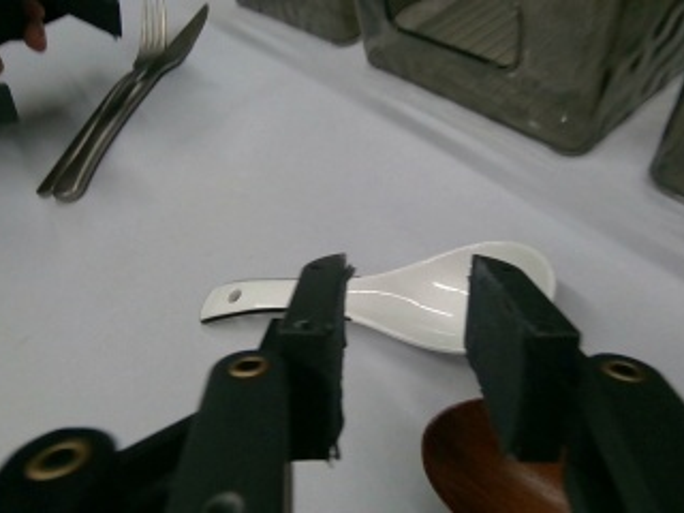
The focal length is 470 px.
distance camera to the brown wooden spoon at (x=479, y=467): 0.122 metres.
depth of point (x=633, y=317): 0.148 metres.
point (x=3, y=80)/point (x=499, y=219) farther from lens: Point (x=3, y=80).
